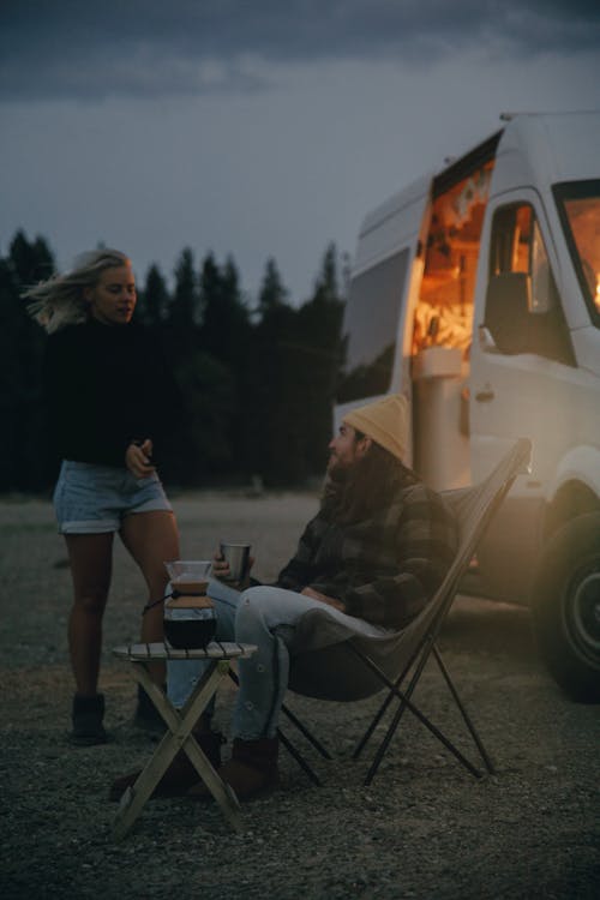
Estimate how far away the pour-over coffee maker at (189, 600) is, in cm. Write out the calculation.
Edge pixels: (189, 560), (189, 650)
Physical span ≈ 28.0 cm
Apparent span = 650 − 560 = 90 px
Focal length ≈ 1170 px
Distance from the camera = focal length × physical span / apparent span = 1170 × 28.0 / 90 = 364.0 cm
